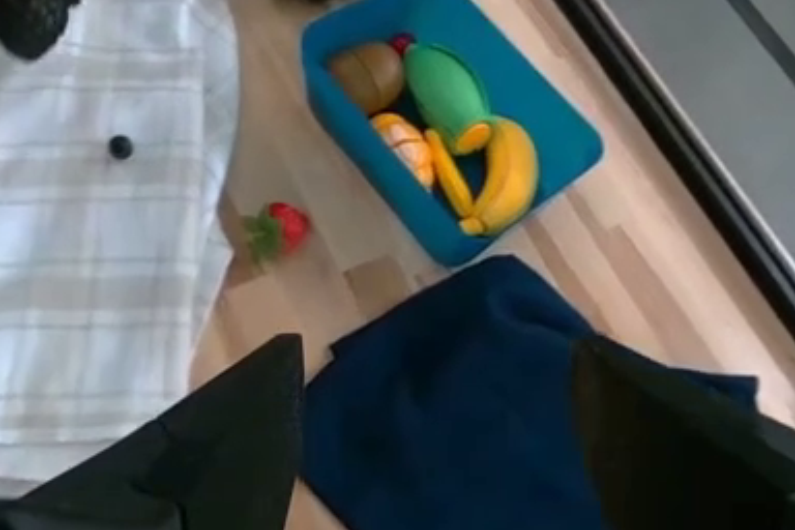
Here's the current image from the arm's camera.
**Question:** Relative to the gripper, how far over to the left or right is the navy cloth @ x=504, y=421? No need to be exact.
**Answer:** Should be 0.06 m to the right.

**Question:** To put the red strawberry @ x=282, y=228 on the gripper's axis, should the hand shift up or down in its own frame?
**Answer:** In the gripper's own frame, the vertical direction toward the red strawberry @ x=282, y=228 is down.

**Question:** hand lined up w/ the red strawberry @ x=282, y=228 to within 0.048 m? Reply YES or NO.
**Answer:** NO.

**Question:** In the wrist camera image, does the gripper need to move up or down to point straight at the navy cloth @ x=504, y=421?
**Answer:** Shift down.

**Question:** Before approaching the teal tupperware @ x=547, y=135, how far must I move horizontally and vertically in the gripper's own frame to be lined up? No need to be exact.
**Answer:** Shift 0.10 m to the right and 0.04 m down.

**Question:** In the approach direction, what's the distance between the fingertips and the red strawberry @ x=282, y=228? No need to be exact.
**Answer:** 0.30 m from the fingertips.

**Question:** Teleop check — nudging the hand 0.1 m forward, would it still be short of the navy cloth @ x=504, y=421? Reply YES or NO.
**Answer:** YES.

